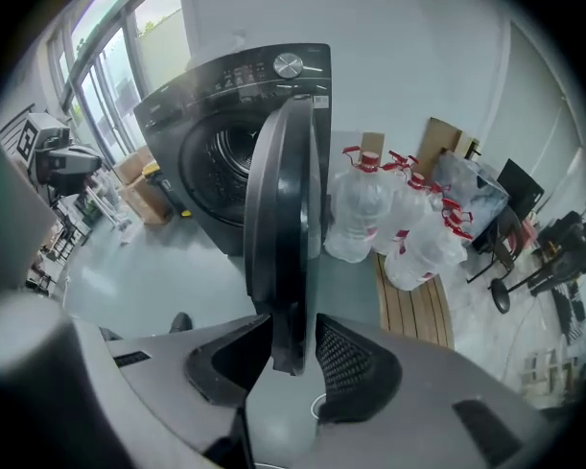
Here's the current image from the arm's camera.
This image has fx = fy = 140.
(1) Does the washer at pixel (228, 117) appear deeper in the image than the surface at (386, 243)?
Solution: no
